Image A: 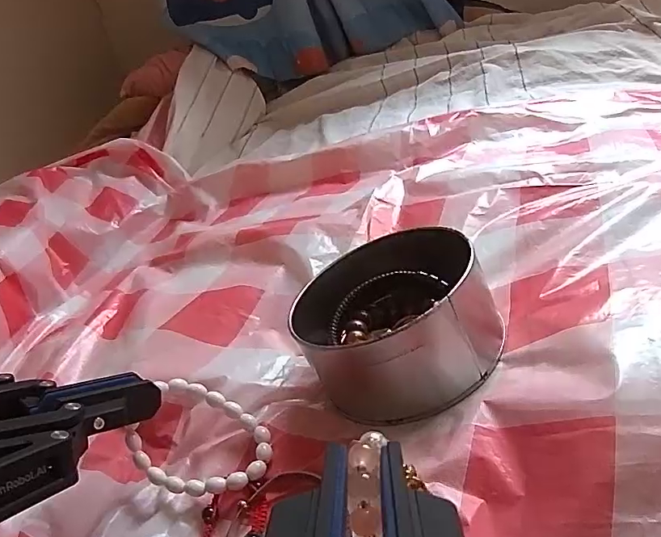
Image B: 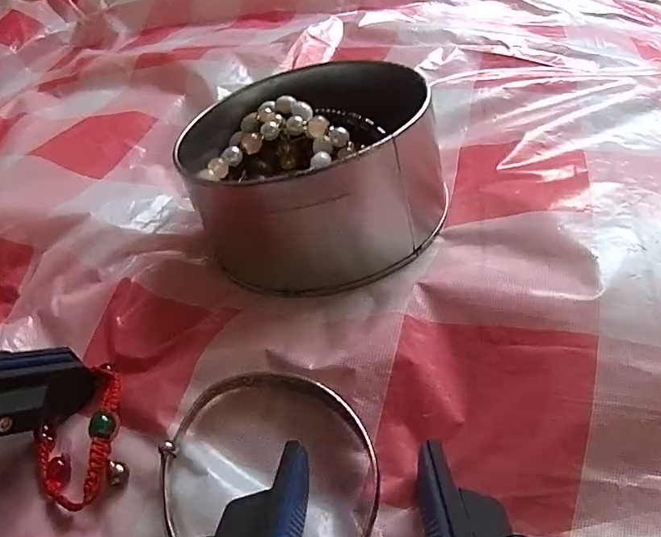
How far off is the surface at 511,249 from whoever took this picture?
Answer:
Approximately 15.4 cm.
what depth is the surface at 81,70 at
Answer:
Approximately 32.5 cm.
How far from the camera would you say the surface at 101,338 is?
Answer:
Approximately 16.1 cm.
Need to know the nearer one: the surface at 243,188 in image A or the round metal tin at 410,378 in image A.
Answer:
The round metal tin at 410,378 in image A.
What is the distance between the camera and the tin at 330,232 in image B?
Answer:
Approximately 15.6 cm.
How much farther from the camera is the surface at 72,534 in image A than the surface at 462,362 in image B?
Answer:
7.5 cm.
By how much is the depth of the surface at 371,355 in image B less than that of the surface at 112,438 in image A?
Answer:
12.0 cm.
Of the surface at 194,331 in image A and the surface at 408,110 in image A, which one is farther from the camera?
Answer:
The surface at 408,110 in image A.
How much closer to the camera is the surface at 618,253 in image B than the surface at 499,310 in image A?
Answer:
10.4 cm.
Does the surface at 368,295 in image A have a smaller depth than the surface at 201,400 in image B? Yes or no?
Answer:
No.
